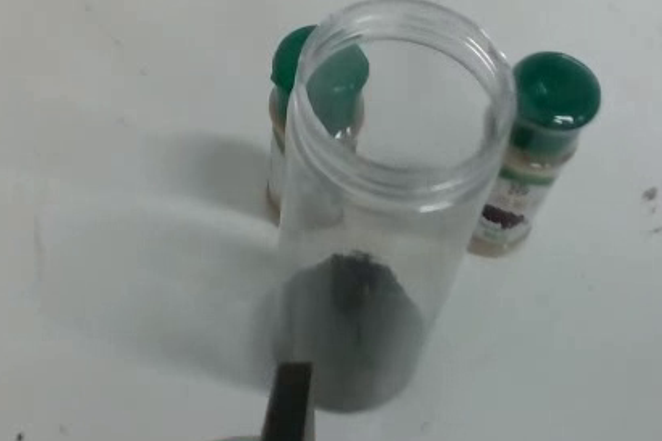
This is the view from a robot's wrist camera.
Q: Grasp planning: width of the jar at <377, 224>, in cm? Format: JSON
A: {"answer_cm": 5.8}
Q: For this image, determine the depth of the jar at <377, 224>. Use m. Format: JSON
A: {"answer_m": 0.277}
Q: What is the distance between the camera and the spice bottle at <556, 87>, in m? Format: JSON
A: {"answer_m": 0.373}
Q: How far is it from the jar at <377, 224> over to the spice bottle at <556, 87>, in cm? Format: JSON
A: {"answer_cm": 13.2}
